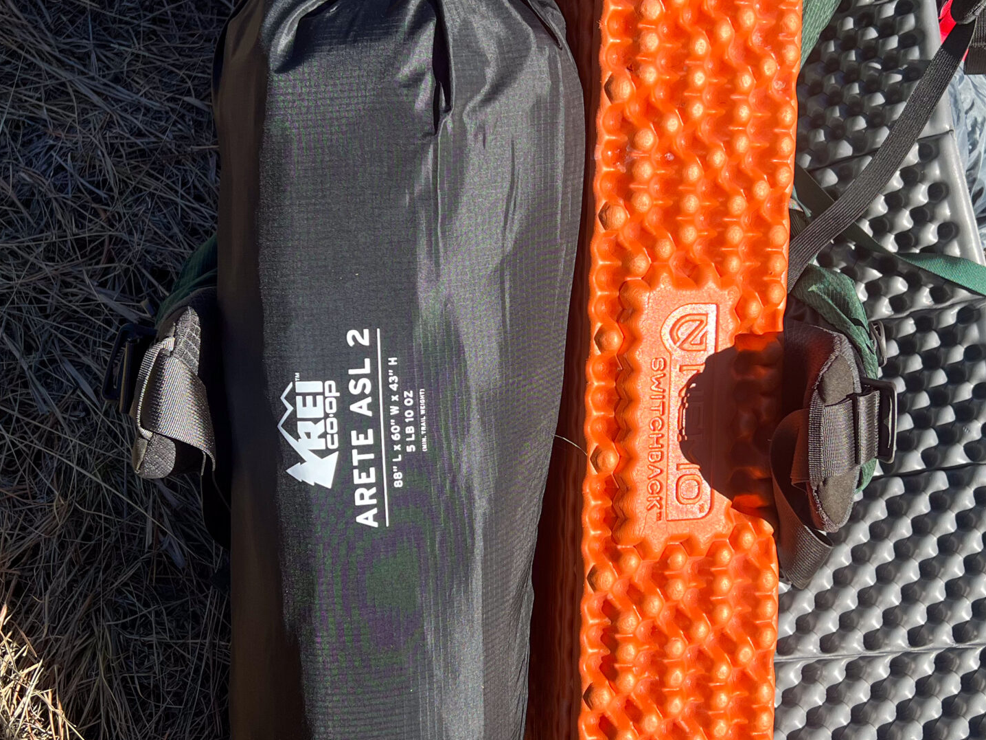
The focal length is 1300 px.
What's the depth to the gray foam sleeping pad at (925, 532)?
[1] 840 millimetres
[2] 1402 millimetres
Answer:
[1] 840 millimetres
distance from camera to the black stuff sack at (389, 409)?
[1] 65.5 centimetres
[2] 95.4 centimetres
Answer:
[1] 65.5 centimetres
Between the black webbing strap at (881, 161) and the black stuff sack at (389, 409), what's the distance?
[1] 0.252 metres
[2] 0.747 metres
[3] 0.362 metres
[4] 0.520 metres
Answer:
[3] 0.362 metres
